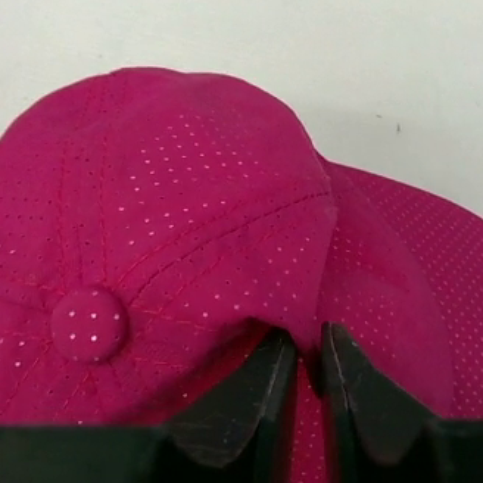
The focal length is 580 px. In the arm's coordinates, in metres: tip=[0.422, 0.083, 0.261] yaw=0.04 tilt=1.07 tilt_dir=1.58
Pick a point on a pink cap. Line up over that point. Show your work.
Pink cap: at (156, 217)
Spot straight below the gripper: (297, 321)
Error right in the image: about -0.033 m
Error up in the image: about 0.020 m
Image right, in the arm's axes = (cos(yaw), sin(yaw)) = (cos(0.04), sin(0.04)) = (0.999, 0.040)
Image up, in the arm's axes = (-sin(yaw), cos(yaw)) = (-0.040, 0.999)
Move = error right * image right + error up * image up = -0.033 * (0.999, 0.040) + 0.020 * (-0.040, 0.999) = (-0.034, 0.019) m
Target = tip + move = (0.422, 0.083) + (-0.034, 0.019) = (0.388, 0.102) m
Length of the move = sqrt((-0.034)^2 + 0.019^2) = 0.039 m
Lined up to begin with (within 0.02 m)? 0.039 >= 0.02, so no
